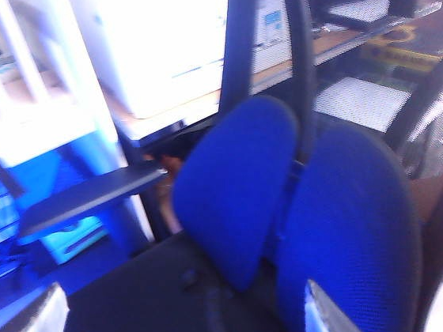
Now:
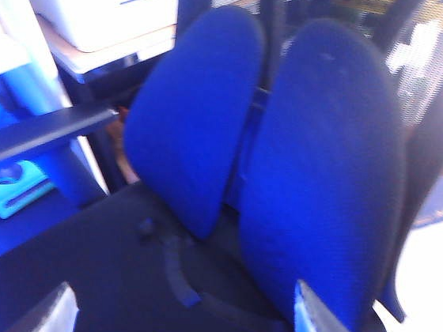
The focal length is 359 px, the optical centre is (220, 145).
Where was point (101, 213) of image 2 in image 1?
[149, 261]
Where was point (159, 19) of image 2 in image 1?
[205, 86]
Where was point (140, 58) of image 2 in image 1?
[187, 124]
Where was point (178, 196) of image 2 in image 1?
[219, 250]
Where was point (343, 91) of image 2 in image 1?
[365, 181]
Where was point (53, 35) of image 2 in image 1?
[113, 104]
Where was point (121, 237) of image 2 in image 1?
[167, 286]
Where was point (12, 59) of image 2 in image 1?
[81, 128]
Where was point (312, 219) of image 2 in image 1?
[342, 286]
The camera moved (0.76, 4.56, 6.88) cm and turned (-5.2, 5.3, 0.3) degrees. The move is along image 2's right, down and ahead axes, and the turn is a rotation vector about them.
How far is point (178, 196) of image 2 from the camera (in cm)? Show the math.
Same point in image 1: (219, 250)
Lens distortion: small
With the camera's turn undone = (219, 250) rotated by (5.2, -5.3, -0.3) degrees = (187, 216)
Parallax in y = 216 - 196 = 20 px
Pixels from centre = 216 - 145 = 71 px
Depth = (focal length * move down - pixels from centre * move ahead) / parallax = (359 * 4.56 - 71 * 6.88) / 20 = (1637.04 - 488.48) / 20 = 1148.56 / 20 = 57.4 cm
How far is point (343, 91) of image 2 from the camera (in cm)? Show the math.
Same point in image 1: (365, 181)
Lens distortion: small
With the camera's turn undone = (365, 181) rotated by (5.2, -5.3, -0.3) degrees = (327, 147)
Parallax in y = 147 - 91 = 56 px
Pixels from centre = 147 - 145 = 2 px
Depth = (focal length * move down - pixels from centre * move ahead) / parallax = (359 * 4.56 - 2 * 6.88) / 56 = (1637.04 - 13.76) / 56 = 1623.28 / 56 = 29.0 cm
